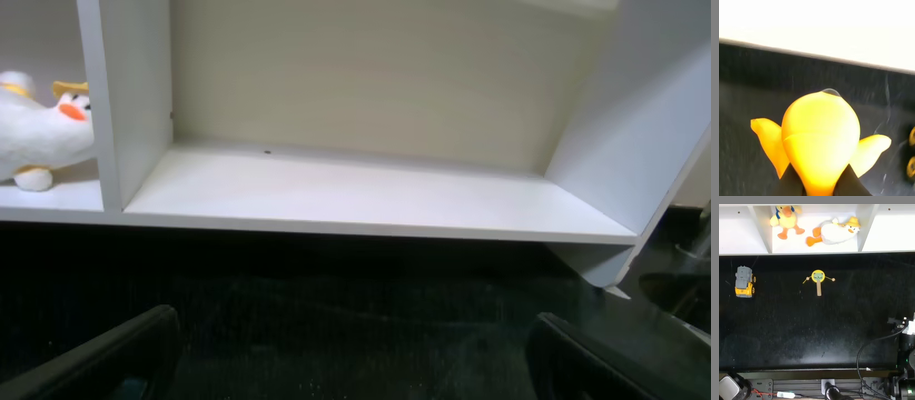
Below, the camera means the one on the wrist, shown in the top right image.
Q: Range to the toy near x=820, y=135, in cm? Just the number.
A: 7.4
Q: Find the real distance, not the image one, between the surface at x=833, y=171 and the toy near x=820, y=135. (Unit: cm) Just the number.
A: 1.4
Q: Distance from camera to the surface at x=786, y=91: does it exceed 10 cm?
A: Yes
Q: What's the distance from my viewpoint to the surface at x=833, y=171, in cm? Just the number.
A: 7.1
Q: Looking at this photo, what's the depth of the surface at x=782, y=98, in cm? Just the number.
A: 30.3
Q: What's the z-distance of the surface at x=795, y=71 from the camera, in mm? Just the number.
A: 320
